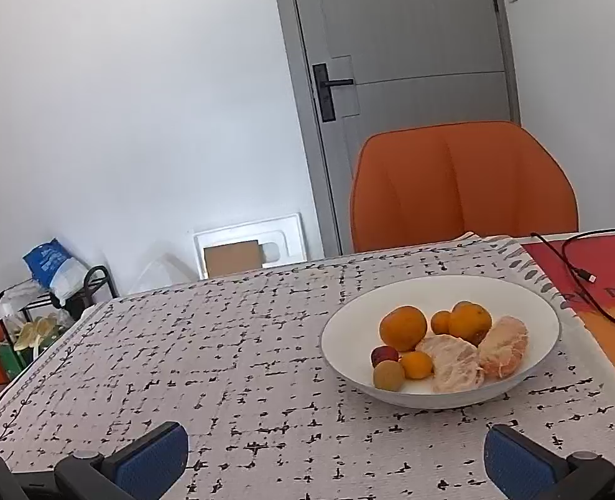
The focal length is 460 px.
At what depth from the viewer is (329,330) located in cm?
41.1

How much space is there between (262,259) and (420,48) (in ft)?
3.536

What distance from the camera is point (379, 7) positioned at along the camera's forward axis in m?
1.648

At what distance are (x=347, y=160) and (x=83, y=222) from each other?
123.0 cm

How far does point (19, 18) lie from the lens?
170.1 cm

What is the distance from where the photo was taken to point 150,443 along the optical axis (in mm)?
105

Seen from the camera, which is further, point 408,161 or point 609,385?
point 408,161

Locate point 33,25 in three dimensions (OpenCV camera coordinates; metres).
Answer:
(-1.278, -1.096, 1.716)

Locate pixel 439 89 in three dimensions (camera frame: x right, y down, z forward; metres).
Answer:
(0.512, -0.651, 1.727)

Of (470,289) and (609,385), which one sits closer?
(609,385)

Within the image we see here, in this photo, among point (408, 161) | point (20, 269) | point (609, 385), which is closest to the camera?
point (609, 385)

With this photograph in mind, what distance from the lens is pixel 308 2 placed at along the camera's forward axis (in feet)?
5.446

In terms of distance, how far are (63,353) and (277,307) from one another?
309 mm

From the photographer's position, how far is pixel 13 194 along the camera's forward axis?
196.4 centimetres

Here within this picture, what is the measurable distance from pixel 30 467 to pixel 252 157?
64.44 inches

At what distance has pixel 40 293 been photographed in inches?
77.51

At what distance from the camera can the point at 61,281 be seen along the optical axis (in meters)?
1.862

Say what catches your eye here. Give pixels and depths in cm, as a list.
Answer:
- white bowl (545, 319): 36.0 cm
- patterned cloth (258, 403): 38.7 cm
